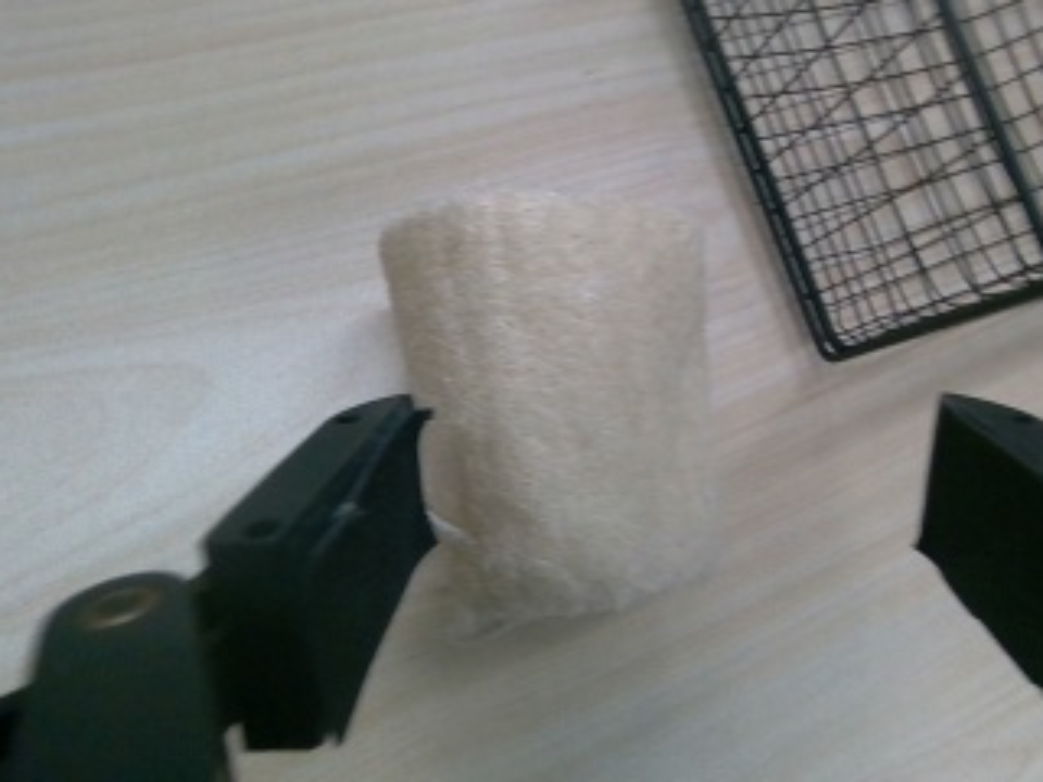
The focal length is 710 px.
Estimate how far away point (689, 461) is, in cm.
13.3
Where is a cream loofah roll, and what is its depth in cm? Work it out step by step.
Location: (545, 285)
Edges: (531, 195), (601, 606)
Size in the image = √((601 − 531)² + (606 − 195)²) = 417 px
True size ≈ 7.3 cm
Depth = focal length × true size / size in the image = 710 × 7.3 / 417 = 12.4 cm
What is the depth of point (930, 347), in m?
0.220
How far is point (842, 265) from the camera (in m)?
0.216
